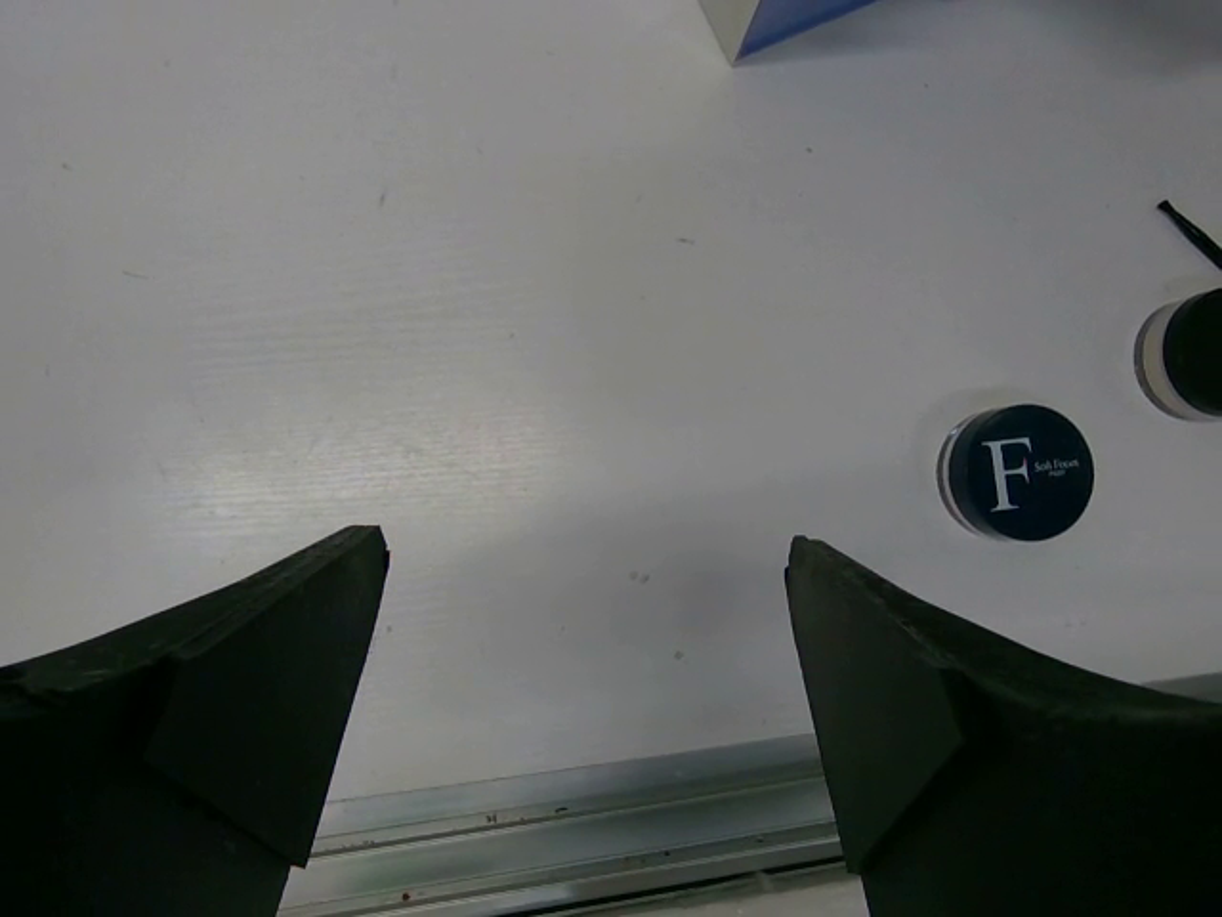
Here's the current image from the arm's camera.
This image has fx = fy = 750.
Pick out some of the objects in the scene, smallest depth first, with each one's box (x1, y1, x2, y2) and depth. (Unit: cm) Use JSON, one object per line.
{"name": "small round jar", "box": [938, 405, 1094, 543], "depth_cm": 34.0}
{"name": "small round jar", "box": [1136, 290, 1222, 420], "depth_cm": 35.1}
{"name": "thin black stick", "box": [1157, 201, 1222, 269], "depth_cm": 37.8}

